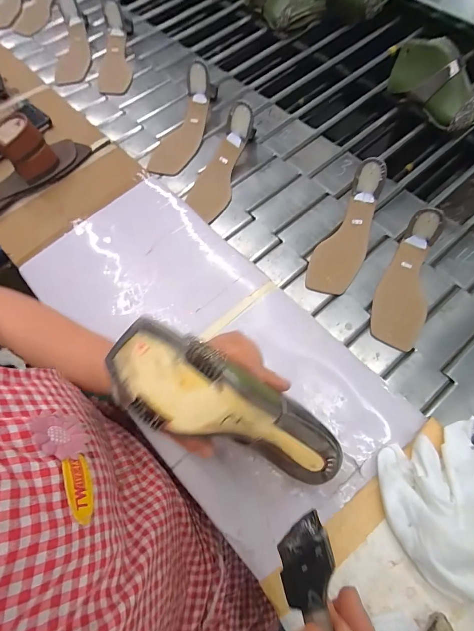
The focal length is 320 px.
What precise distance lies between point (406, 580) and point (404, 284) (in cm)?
36.3

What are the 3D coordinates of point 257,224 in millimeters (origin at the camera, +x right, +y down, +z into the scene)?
(37, -148, 548)

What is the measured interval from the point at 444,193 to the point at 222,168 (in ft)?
1.262

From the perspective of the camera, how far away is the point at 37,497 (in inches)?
6.97

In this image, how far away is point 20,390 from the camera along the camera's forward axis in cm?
22.8

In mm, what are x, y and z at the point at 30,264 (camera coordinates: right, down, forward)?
(-297, -71, 493)

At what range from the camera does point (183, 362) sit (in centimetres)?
24.1

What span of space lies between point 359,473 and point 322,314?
219 millimetres

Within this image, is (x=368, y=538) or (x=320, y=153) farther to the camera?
(x=320, y=153)

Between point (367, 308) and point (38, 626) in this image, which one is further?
point (367, 308)

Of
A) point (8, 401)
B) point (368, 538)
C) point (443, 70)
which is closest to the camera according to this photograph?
point (8, 401)

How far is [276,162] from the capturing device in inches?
23.97

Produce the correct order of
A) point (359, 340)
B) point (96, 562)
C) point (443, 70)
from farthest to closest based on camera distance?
point (443, 70) → point (359, 340) → point (96, 562)

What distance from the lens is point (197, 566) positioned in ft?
1.052

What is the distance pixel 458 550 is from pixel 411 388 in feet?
0.628

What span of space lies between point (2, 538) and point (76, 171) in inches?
21.95

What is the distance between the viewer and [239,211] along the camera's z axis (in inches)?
22.03

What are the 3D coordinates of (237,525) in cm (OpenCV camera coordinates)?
(0.2, 22.1, 32.1)

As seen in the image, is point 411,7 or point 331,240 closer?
point 331,240

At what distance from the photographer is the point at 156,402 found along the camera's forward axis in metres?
0.248

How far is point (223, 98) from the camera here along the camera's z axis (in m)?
0.700

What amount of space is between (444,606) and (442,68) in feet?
2.516

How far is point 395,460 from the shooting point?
31.3 centimetres
